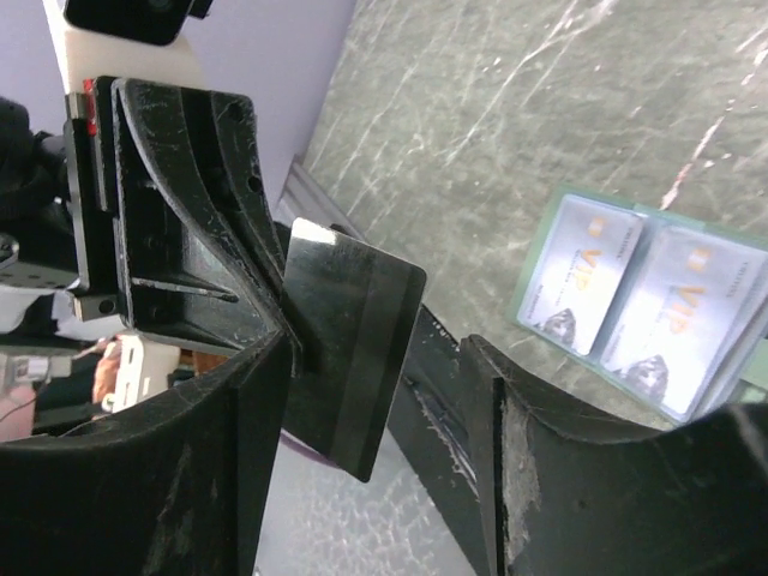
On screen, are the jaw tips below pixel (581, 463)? no
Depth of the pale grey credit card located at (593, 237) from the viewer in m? 0.289 m
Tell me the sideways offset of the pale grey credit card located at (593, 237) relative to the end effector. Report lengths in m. right: 0.126 m
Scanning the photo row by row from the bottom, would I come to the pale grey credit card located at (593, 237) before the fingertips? no
